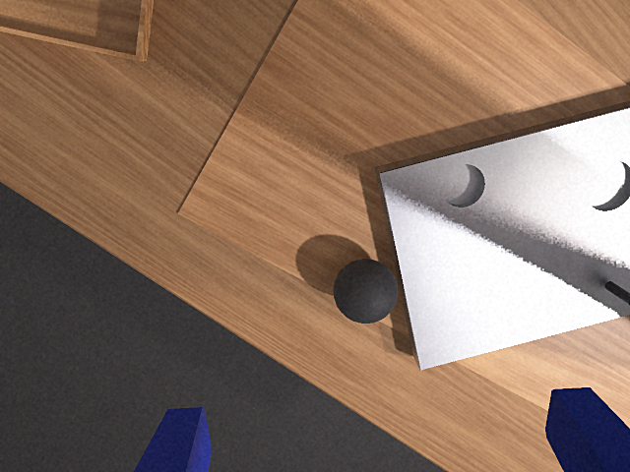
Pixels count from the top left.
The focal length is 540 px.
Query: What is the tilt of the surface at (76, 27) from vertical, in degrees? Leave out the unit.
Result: 90
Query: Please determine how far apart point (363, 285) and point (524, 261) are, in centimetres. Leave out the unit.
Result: 11.6
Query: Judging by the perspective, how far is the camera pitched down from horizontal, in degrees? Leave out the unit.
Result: 71
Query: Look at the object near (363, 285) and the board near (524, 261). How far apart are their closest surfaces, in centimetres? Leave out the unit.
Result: 0.5
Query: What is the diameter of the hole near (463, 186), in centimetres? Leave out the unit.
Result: 2.8
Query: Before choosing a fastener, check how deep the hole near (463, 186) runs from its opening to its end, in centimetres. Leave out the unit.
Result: 0.7
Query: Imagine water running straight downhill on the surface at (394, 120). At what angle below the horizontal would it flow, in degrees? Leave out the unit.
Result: 0
